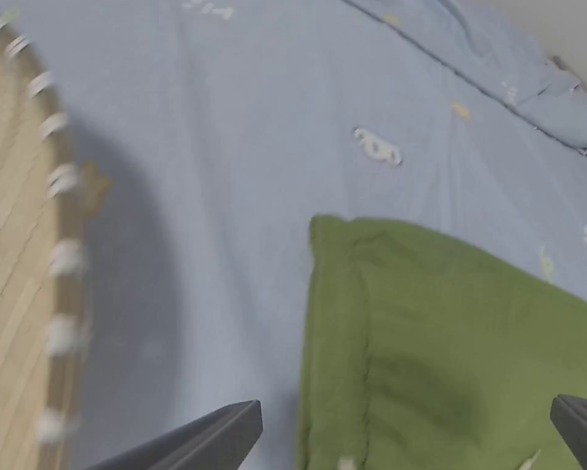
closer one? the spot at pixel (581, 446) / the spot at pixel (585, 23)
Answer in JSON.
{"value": "spot at pixel (581, 446)"}

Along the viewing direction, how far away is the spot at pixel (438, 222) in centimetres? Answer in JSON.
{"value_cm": 26.1}

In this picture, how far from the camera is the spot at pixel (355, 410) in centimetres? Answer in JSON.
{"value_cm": 14.2}

